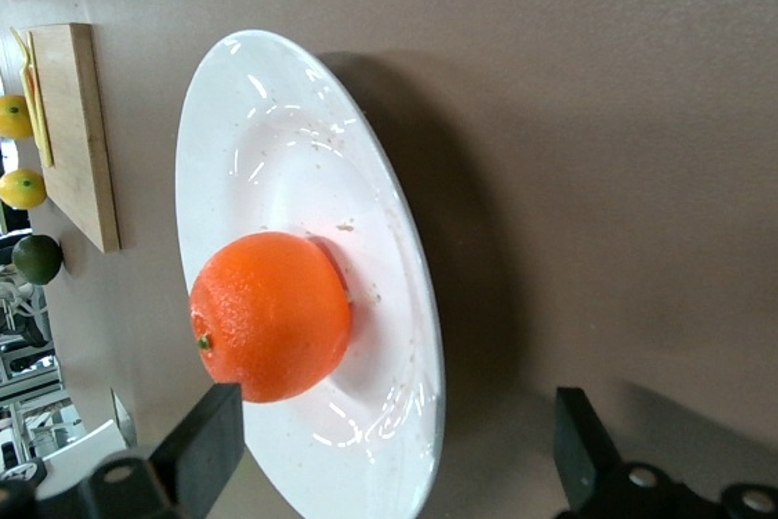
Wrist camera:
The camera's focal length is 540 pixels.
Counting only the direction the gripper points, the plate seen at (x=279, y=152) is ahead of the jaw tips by 10.2 cm.
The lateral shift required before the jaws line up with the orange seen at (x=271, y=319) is 5.4 cm to the left.
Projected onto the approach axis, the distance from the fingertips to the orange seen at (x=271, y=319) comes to 4.7 cm.
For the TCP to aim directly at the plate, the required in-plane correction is 6.4 cm to the left and 7.3 cm up.
